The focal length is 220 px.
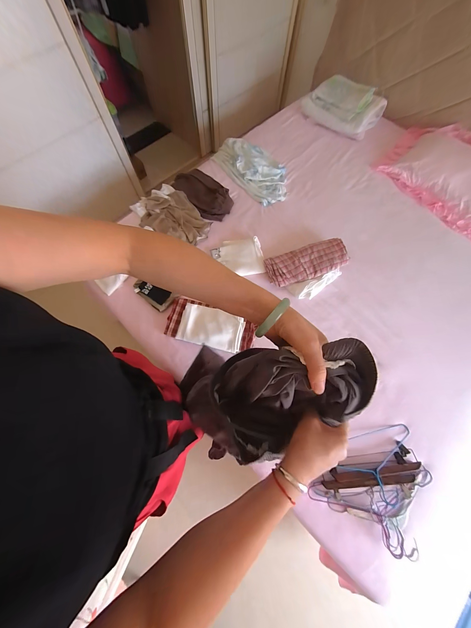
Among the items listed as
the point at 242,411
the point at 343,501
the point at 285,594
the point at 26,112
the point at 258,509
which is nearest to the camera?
the point at 258,509

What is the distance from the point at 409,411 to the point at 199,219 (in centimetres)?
120.7

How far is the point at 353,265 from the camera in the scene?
1029mm

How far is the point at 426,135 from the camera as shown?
127.4 cm

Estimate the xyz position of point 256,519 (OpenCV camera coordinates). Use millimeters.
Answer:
(25, 244, 265)

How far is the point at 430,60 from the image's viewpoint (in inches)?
46.23

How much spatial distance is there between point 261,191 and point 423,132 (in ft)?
3.457

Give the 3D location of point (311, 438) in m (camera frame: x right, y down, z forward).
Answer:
(0.105, 0.171, 0.306)

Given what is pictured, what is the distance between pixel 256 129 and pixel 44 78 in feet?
3.393

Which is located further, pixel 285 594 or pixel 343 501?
pixel 285 594

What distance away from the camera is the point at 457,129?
1191 mm

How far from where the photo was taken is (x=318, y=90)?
131.5cm

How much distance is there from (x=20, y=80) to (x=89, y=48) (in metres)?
0.775

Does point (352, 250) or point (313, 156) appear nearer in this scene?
point (352, 250)

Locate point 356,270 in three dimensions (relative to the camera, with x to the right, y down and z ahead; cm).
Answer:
(55.3, -20.0, 102.4)

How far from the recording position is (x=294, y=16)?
1423 millimetres

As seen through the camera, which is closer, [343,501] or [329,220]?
[343,501]

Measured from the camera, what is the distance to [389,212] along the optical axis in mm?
1130

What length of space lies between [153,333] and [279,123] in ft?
4.744

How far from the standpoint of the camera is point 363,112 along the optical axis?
1.231 m

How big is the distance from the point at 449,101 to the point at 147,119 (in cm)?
207.4

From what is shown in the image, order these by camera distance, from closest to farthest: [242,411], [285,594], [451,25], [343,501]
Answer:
[242,411], [343,501], [285,594], [451,25]

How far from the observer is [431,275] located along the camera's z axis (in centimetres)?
104.4
